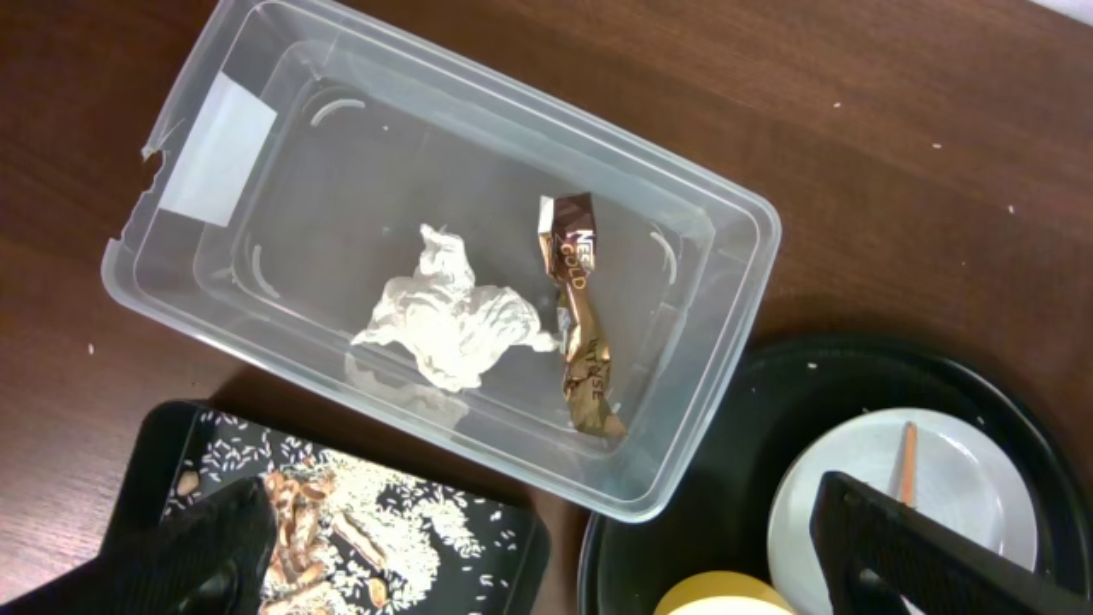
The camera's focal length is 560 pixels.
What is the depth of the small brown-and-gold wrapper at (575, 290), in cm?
35.4
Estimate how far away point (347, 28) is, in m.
0.290
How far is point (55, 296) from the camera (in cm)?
38.1
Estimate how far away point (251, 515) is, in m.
0.089
